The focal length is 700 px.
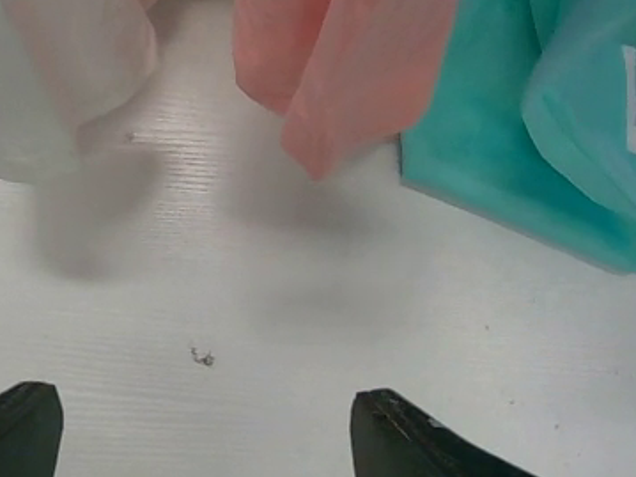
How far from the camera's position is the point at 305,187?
1.618ft

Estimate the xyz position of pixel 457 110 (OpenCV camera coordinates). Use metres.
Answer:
(0.095, -0.087, 0.507)

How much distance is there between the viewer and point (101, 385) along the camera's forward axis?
44.1cm

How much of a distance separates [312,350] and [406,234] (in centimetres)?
10.5

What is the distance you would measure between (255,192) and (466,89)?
16.2 centimetres

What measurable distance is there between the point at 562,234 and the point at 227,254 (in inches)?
9.26

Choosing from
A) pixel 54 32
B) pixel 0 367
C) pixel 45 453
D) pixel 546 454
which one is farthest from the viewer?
pixel 546 454

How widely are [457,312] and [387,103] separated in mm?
236

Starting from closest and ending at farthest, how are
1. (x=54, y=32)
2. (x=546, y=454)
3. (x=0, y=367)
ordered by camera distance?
1. (x=54, y=32)
2. (x=0, y=367)
3. (x=546, y=454)

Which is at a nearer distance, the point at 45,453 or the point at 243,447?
the point at 45,453

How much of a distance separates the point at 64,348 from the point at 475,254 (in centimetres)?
29.1

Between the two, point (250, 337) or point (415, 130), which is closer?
point (250, 337)

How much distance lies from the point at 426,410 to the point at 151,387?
18.8 cm

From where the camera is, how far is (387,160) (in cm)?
50.7

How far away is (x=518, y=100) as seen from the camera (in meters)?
0.517

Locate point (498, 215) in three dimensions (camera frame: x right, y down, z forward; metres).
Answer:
(0.125, -0.015, 0.510)

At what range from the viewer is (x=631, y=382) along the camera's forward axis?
0.507m

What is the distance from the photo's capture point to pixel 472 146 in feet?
1.664

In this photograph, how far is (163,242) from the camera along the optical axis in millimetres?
467

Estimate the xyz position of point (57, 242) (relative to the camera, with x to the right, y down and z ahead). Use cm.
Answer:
(-17.6, 0.2, 45.4)

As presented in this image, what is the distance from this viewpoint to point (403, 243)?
49.7 cm

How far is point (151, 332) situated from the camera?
1.489 feet

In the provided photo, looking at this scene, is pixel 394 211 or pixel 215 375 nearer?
pixel 215 375
